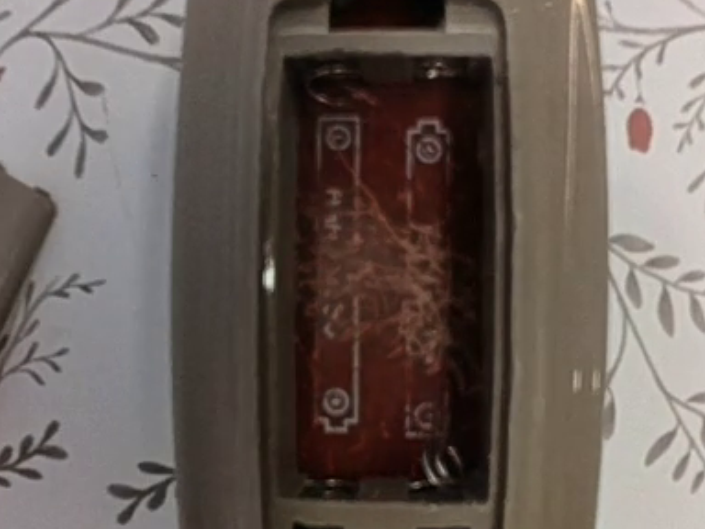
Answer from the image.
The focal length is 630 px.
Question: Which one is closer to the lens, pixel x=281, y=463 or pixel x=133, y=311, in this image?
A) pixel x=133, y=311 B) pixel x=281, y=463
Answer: B) pixel x=281, y=463

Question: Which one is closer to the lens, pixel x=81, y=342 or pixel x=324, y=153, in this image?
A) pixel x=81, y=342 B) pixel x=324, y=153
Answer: B) pixel x=324, y=153

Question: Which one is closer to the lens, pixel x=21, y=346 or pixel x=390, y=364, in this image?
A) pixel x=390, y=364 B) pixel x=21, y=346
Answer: A) pixel x=390, y=364

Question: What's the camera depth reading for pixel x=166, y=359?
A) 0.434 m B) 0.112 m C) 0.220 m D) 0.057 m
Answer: B) 0.112 m

